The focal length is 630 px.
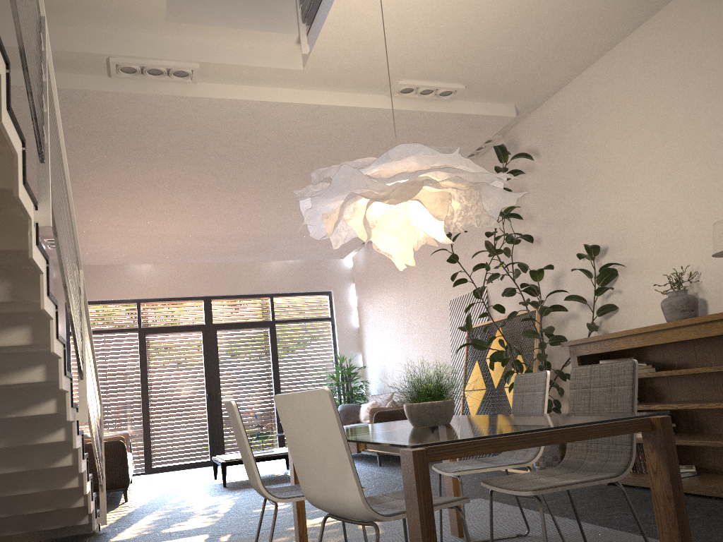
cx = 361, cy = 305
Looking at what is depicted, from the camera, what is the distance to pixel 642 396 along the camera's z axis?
5.05 m

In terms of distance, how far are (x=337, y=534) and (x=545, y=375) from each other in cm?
180

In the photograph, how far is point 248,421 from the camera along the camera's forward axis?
10.9 meters

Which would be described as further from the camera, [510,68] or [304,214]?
[510,68]

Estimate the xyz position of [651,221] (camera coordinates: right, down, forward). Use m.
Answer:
(2.29, -0.66, 4.93)

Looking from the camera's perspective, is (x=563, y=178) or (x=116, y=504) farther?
(x=116, y=504)

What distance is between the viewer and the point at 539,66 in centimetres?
542

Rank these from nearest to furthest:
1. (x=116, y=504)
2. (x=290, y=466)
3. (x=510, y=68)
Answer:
(x=290, y=466), (x=510, y=68), (x=116, y=504)

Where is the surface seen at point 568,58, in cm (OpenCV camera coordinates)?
(176, -211, 532)

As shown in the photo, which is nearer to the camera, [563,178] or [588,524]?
[588,524]

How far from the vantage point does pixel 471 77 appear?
216 inches

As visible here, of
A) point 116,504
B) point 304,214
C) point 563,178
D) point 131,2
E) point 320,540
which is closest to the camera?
point 320,540

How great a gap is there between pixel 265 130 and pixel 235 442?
6.49 meters

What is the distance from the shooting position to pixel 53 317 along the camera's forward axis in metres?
3.15

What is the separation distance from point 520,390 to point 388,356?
22.3 ft

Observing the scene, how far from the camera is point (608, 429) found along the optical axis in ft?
7.12

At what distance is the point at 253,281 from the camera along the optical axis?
11200 mm

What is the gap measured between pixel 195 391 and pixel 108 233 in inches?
133

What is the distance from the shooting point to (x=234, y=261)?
10791 mm

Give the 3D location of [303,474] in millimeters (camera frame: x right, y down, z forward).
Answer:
(-222, 645, 2383)

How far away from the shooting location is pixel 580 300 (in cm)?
532

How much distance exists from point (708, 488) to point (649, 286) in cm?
163

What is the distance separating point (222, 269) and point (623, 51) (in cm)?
766
